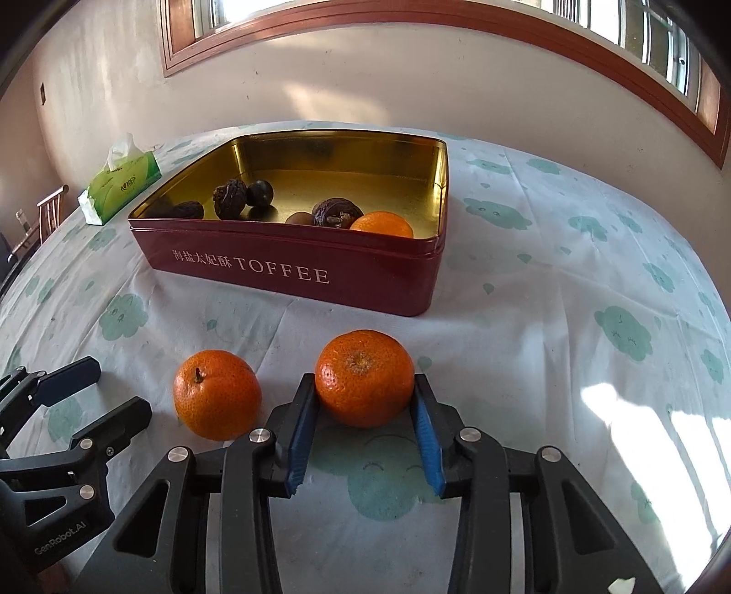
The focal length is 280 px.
**Question:** In this picture, how far from the camera is the red TOFFEE tin seen at column 283, row 270?
**Answer:** 15 cm.

**Question:** In this picture, how far from the camera is the spot at column 320, row 230?
**Answer:** 12 cm.

**Question:** In this picture, how far from the camera is the spot at column 550, row 313?
**Answer:** 15 cm.

**Question:** In this picture, how far from the camera is the spot at column 343, row 178?
**Answer:** 27 cm.

**Question:** In this picture, how far from the camera is the spot at column 232, row 372?
**Answer:** 10 cm.

**Question:** In this picture, how far from the camera is the spot at column 159, row 316?
**Answer:** 16 cm.

**Question:** The spot at column 513, row 271 is how far from the red TOFFEE tin seen at column 283, row 270?
**Answer:** 15 cm.

